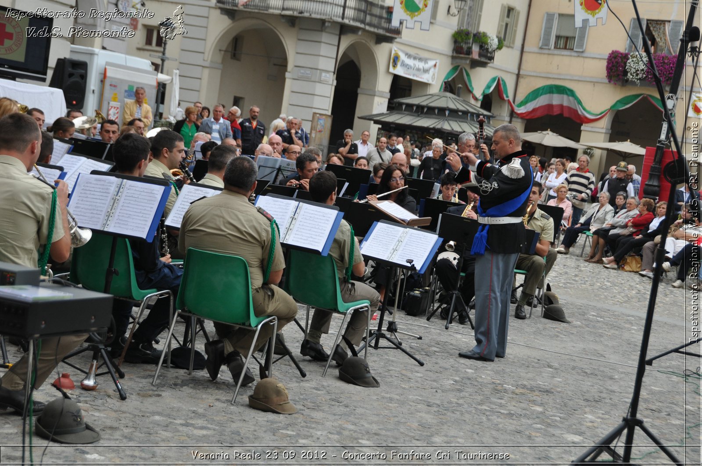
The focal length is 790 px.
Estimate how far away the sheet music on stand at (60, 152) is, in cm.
786.3
